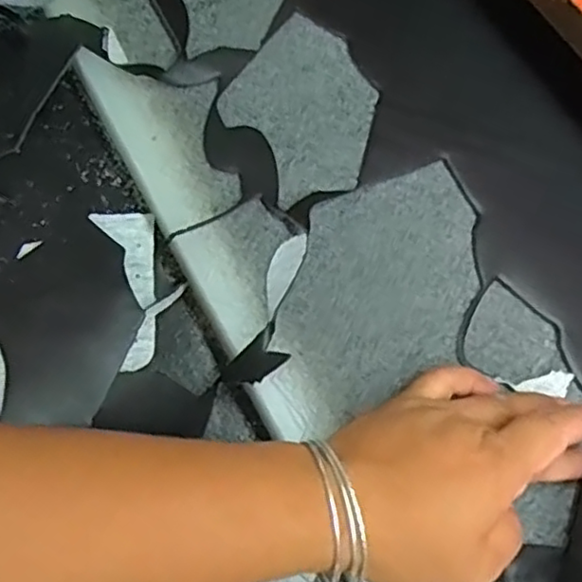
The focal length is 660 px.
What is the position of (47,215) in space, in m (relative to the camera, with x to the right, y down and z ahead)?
(-0.160, -0.049, 0.415)

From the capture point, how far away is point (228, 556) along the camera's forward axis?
0.861ft

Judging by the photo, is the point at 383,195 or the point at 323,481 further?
the point at 383,195

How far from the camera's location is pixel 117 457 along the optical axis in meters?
0.258

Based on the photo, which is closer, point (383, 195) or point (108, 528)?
point (108, 528)

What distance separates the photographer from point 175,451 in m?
0.280

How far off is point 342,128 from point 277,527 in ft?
0.830

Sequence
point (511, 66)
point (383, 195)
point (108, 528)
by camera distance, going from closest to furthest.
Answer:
point (108, 528), point (383, 195), point (511, 66)

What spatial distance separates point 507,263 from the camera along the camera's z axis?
0.407 m

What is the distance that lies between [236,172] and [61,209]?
12.0 centimetres

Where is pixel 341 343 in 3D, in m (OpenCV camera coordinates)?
(0.028, 0.029, 0.379)

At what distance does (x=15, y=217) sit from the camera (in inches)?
15.97

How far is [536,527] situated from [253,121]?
0.277 metres

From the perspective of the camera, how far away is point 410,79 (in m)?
0.441

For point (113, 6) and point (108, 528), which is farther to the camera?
point (113, 6)

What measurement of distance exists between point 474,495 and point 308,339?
0.118 m

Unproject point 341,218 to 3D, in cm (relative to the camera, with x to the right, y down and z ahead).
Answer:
(3.0, -4.4, 40.1)

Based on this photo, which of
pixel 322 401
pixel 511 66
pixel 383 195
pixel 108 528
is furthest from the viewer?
pixel 511 66

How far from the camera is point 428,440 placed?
31.1 centimetres

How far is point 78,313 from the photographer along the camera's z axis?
388 millimetres

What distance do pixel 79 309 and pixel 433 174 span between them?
23.5 centimetres

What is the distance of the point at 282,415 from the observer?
362 mm

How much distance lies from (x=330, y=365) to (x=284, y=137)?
0.146 meters
